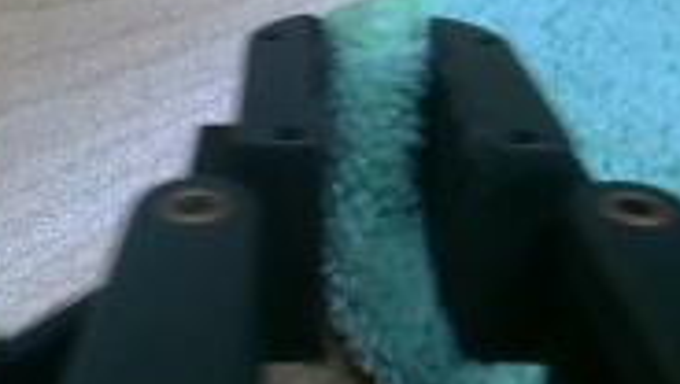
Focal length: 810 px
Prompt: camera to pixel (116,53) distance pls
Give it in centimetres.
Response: 10.9 centimetres

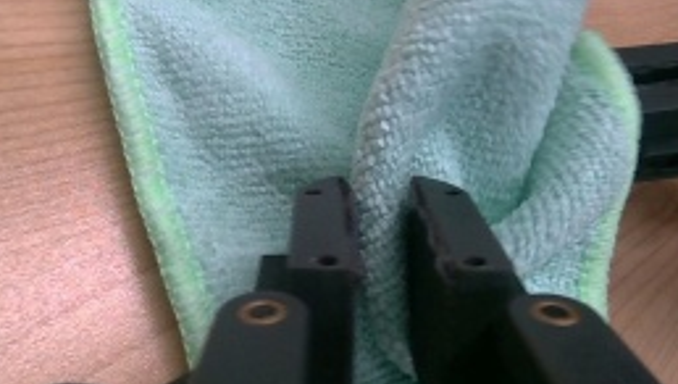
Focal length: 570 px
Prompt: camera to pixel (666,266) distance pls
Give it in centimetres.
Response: 19.1 centimetres

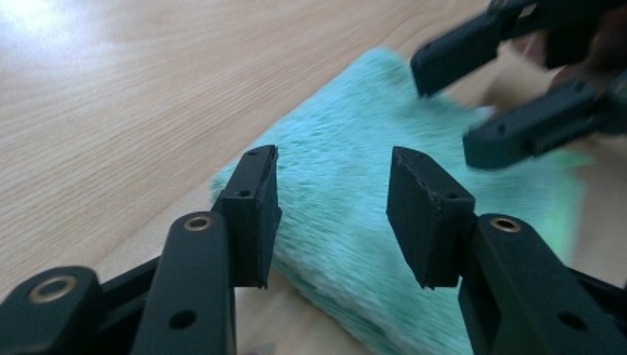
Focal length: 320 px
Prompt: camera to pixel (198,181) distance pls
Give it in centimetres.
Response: 14.2 centimetres

